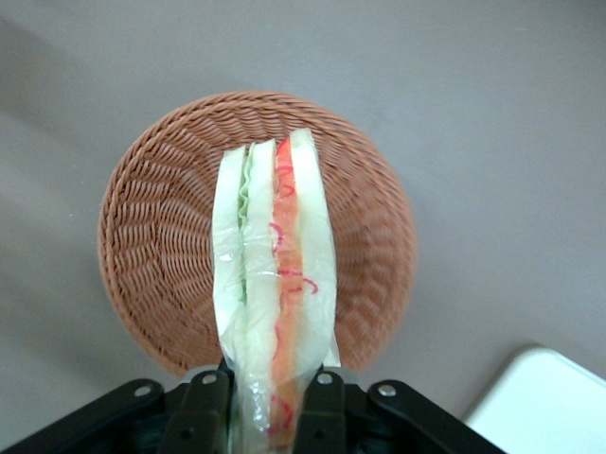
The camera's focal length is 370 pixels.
> Which is further into the scene, the basket at (151, 247) or the sandwich at (274, 284)?
the basket
> How do the spot at pixel (143, 235) and the spot at pixel (311, 199) compare, which is closer to the camera?
the spot at pixel (311, 199)
> Can you tell how far the spot at pixel (351, 196) is from the camera? I need it in m. A rough figure will do.
around 0.36 m
> What is the depth value of the spot at pixel (30, 257)? I need it in m. A rough figure will do.
around 0.41 m
